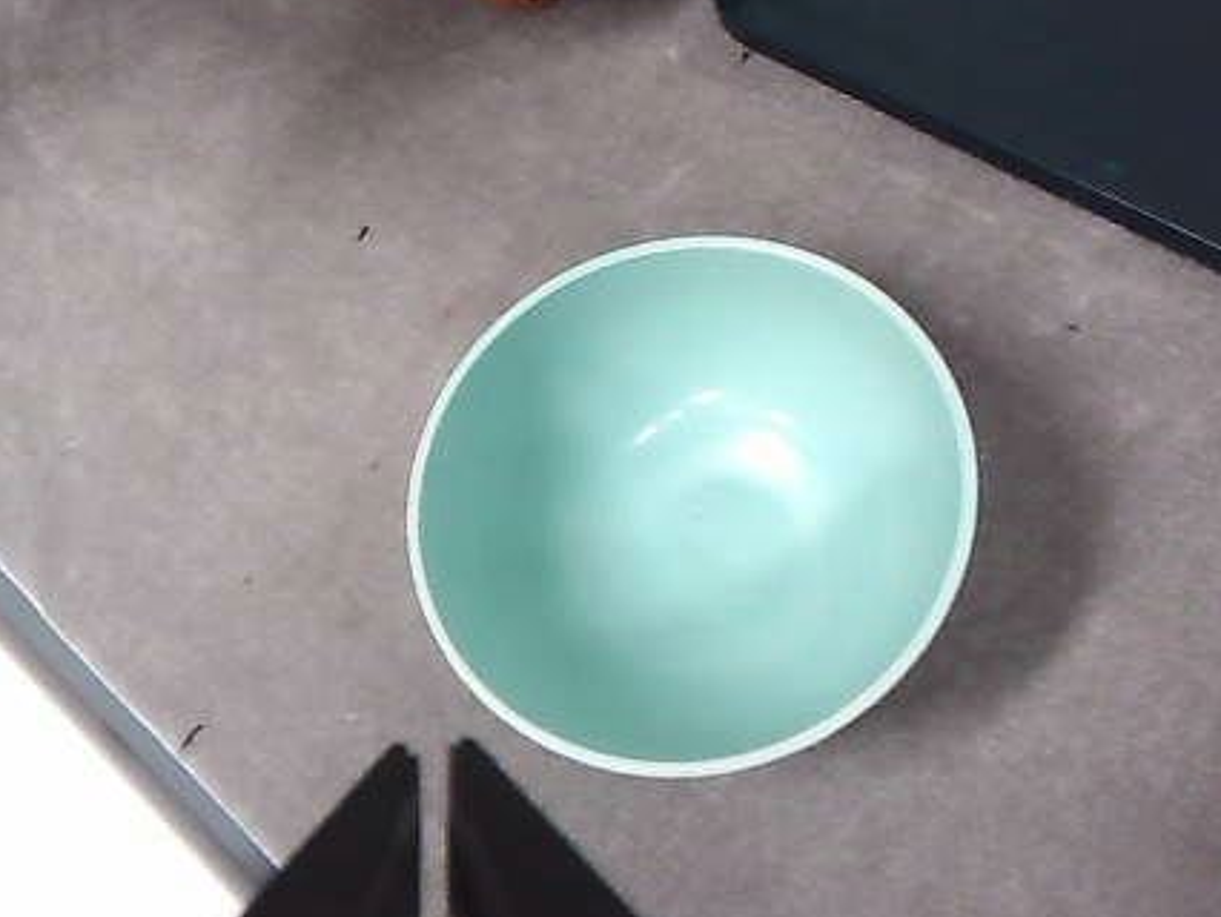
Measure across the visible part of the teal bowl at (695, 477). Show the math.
Physical size ≈ 12.2 cm
Edge pixels: (411, 505), (975, 505)
Size in the image = 975 - 411 = 564 px
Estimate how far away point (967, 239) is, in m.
0.33
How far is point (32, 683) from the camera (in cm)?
39.2
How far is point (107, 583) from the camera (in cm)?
39.2
